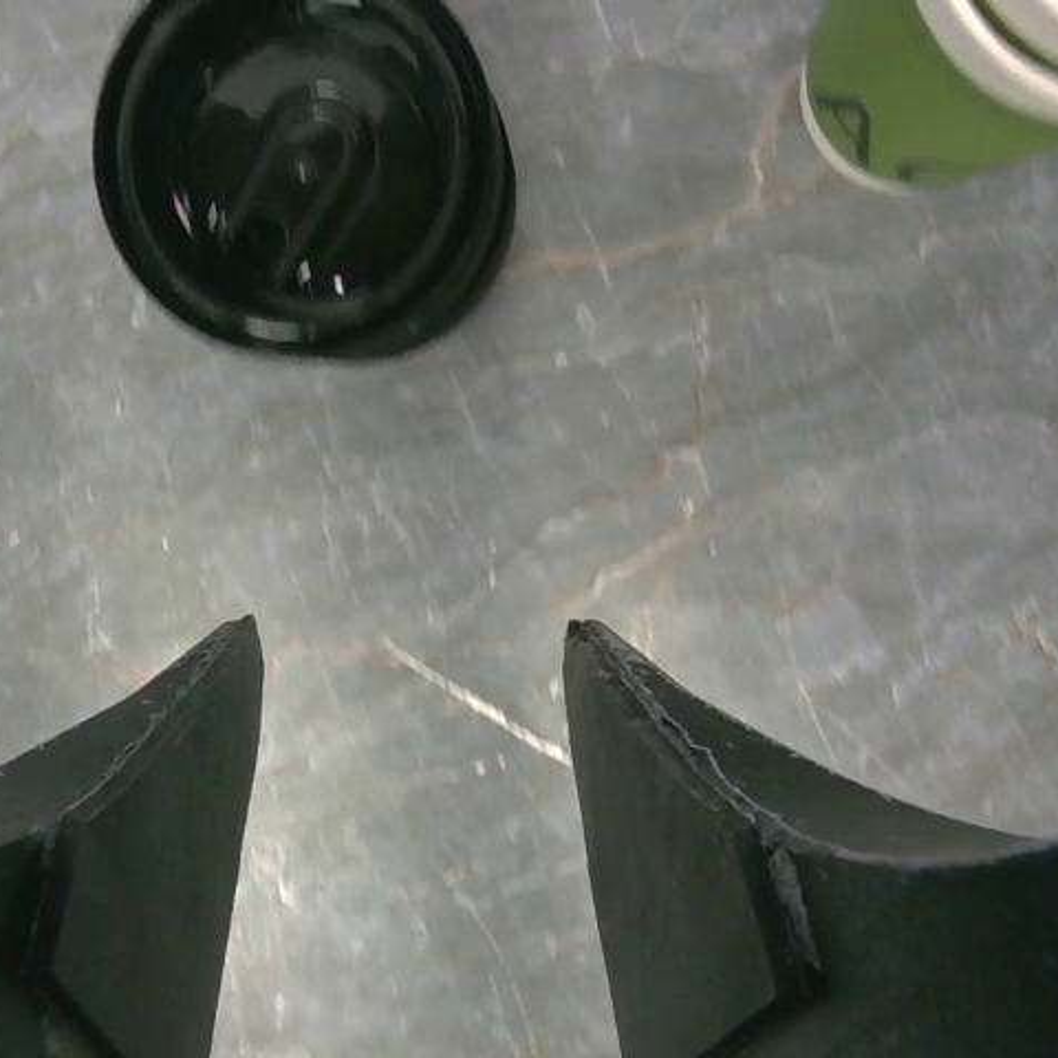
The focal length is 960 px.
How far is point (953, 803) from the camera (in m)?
0.292
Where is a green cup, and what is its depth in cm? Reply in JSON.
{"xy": [909, 126], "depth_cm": 22.2}
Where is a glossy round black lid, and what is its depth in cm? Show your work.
Pixel: (305, 177)
Edges: (98, 178), (512, 178)
Span in pixels = 512 − 98 = 414 px
Real span ≈ 9.5 cm
Depth = focal length × real span ÷ span in pixels = 960 × 9.5 ÷ 414 = 22.0 cm
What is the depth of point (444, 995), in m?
0.310
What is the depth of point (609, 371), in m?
0.287
